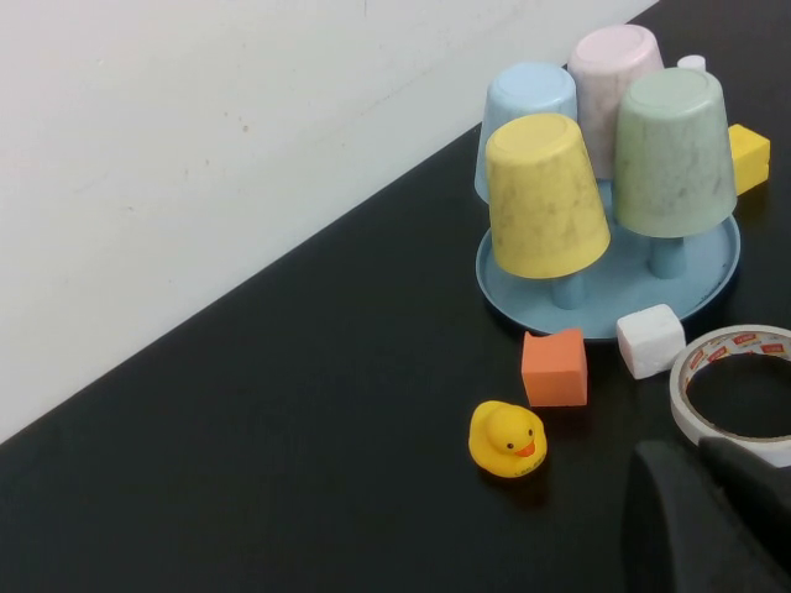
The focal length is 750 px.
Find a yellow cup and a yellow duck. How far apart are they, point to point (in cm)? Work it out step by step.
Yellow cup: at (550, 231), depth ≈ 48.9 cm
Yellow duck: at (507, 433), depth ≈ 45.7 cm
Difference in the image plane ≈ 13.0 cm
Depth difference = 48.9 - 45.7 = 3.2 cm
Straight-line distance = sqrt(difference in the image plane^2 + depth difference^2) = sqrt(13.0^2 + 3.2^2) = 13.4 cm
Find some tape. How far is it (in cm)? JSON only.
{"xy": [764, 340], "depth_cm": 49.3}
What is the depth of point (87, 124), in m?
0.58
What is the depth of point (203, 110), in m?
0.63
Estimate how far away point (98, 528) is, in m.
0.52
